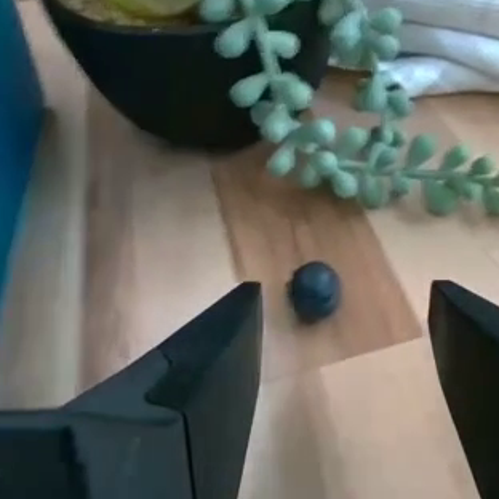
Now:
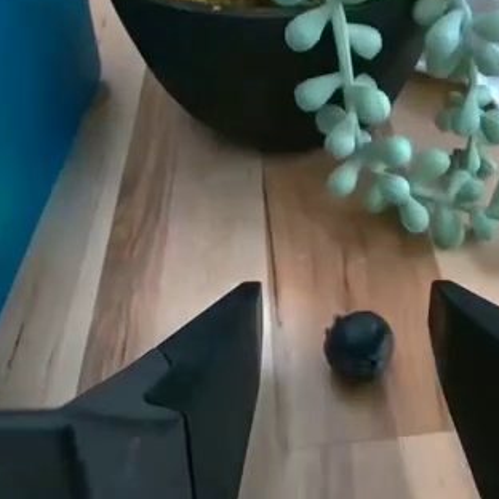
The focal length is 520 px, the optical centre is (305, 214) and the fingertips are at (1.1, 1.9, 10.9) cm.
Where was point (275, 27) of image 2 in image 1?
[206, 41]
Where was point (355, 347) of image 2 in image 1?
[312, 293]
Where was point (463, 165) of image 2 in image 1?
[379, 138]
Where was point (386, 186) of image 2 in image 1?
[317, 162]
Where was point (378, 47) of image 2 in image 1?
[296, 48]
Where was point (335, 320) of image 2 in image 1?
[292, 275]
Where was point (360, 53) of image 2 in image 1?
[281, 54]
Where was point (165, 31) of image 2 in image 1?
[111, 54]
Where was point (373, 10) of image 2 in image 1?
[287, 18]
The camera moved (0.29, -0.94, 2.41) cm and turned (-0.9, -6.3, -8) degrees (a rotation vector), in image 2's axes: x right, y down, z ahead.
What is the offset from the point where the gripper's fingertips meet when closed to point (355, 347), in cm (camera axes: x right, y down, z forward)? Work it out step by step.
In image 1: (312, 293)
Lens distortion: small
Without the rotation = (312, 293) rotated by (0.9, 6.3, 8) degrees = (359, 289)
Disparity in y = 289 - 347 = -58 px
Pixels from centre = 289 - 214 = 75 px
Depth = (focal length * move down - pixels from centre * move ahead) / disparity = (520 * (-0.94) - 75 * 2.41) / (-58) = (-488.8 - 180.75) / (-58) = -669.55 / (-58) = 11.5 cm
Right of the camera = (x - centre x) * depth / focal length = (355 - 305) * 11.5 / 520 = 1.1 cm
Down from the camera = (y - centre y) * depth / focal length = (347 - 214) * 11.5 / 520 = 2.9 cm
From the fingertips = (right, down, depth) - fingertips = (1.1, 2.9, 11.5) - (1.1, 1.9, 10.9) = (0.0, 1.0, 0.6) cm
Is that point where the fingertips would close? maybe
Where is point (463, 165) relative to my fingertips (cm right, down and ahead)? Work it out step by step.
In image 1: (379, 138)
Lens distortion: small
Without the rotation = (379, 138) rotated by (0.9, 6.3, 8) degrees = (449, 143)
Disparity in y = 143 - 165 = -22 px
Pixels from centre = 143 - 214 = -71 px
Depth = (focal length * move down - pixels from centre * move ahead) / disparity = (520 * (-0.94) - (-71) * 2.41) / (-22) = (-488.8 - (-171.11)) / (-22) = -317.69 / (-22) = 14.4 cm
Right of the camera = (x - centre x) * depth / focal length = (463 - 305) * 14.4 / 520 = 4.4 cm
Down from the camera = (y - centre y) * depth / focal length = (165 - 214) * 14.4 / 520 = -1.4 cm
From the fingertips = (right, down, depth) - fingertips = (4.4, -1.4, 14.4) - (1.1, 1.9, 10.9) = (3.3, -3.3, 3.5) cm
Is that point where the fingertips would close? no
